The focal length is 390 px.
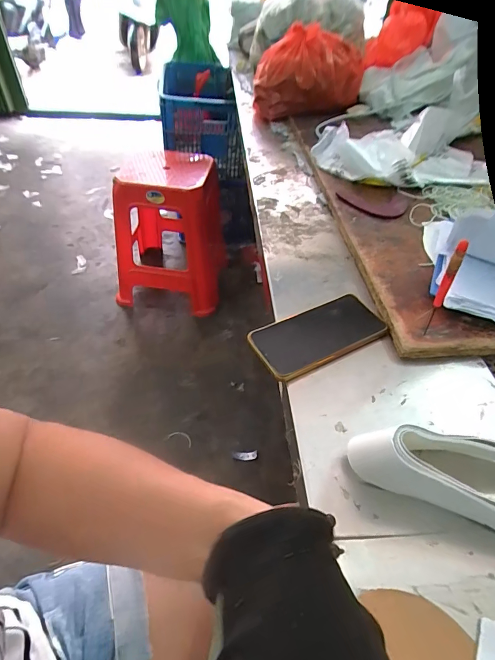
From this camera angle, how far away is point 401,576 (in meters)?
0.296

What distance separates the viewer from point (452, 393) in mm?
414

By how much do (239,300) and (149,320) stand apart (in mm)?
351

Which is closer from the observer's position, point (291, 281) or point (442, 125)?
point (291, 281)

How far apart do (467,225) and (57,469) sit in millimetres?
501

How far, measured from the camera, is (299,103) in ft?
3.147

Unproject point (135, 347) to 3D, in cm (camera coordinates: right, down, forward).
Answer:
(-40.5, 6.2, 140.2)

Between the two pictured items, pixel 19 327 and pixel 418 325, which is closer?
pixel 418 325

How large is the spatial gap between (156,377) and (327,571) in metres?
1.216

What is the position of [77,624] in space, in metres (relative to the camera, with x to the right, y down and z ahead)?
(-0.152, 0.264, 0.347)

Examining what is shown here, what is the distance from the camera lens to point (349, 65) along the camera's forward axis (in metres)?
0.923

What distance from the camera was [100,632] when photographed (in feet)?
1.133

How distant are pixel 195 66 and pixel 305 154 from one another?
3.683 ft

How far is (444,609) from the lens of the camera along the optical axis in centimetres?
28.2

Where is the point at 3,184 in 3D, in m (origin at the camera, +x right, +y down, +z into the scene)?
(-1.378, -0.824, 2.192)

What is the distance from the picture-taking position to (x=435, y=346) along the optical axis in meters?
0.443

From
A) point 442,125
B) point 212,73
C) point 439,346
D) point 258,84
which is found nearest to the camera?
point 439,346

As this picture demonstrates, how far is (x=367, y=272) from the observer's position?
54.1 cm

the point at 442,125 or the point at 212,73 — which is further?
the point at 212,73

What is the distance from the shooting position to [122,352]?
1.350 meters

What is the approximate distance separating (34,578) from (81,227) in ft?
6.025

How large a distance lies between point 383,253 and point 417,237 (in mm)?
79

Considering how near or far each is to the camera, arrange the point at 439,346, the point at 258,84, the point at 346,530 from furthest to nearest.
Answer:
1. the point at 258,84
2. the point at 439,346
3. the point at 346,530
